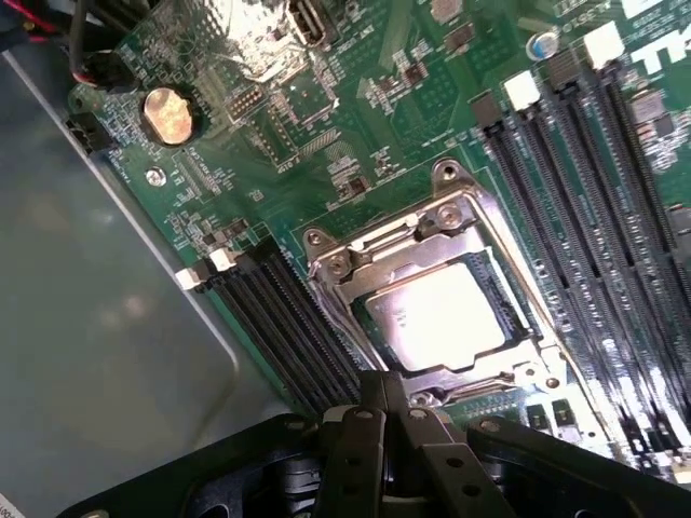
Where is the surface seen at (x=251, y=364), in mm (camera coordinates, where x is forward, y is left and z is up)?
(201, 44, -48)

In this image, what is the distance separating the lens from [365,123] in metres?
0.142

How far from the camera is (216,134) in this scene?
0.157 metres

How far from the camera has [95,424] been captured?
13.5 cm

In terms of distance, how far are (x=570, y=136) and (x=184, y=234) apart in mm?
149

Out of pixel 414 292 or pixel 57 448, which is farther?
pixel 414 292

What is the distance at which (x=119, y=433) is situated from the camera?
140mm

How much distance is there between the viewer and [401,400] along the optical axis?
123 millimetres

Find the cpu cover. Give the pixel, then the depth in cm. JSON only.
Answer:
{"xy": [432, 232], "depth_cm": 14.9}

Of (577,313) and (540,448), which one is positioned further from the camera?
(577,313)

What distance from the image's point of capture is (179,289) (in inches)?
7.28

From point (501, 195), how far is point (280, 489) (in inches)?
4.29

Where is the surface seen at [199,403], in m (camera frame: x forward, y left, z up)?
(0.171, 0.059, -0.056)

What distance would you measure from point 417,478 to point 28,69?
193 mm

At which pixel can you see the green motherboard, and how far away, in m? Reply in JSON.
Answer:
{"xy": [324, 130], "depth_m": 0.146}

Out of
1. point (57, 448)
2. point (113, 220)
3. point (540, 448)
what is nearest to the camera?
point (540, 448)

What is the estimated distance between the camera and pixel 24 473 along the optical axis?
4.50 inches

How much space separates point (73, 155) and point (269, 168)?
0.257 feet

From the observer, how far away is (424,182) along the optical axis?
14.6cm
